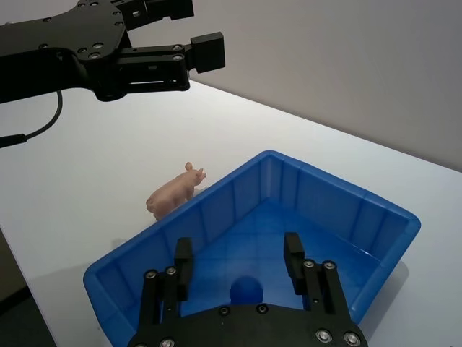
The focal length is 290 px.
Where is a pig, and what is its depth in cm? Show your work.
Pixel: (177, 191)
Edges: (153, 212), (201, 168)
Apparent size = sqrt((201 - 153)^2 + (212 - 168)^2) = 65 px
Real size: about 8.2 cm
Distance = focal length * real size / apparent size = 290 * 8.2 / 65 = 36.6 cm
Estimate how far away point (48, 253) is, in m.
0.341
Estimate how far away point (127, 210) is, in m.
0.387
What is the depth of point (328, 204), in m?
0.314
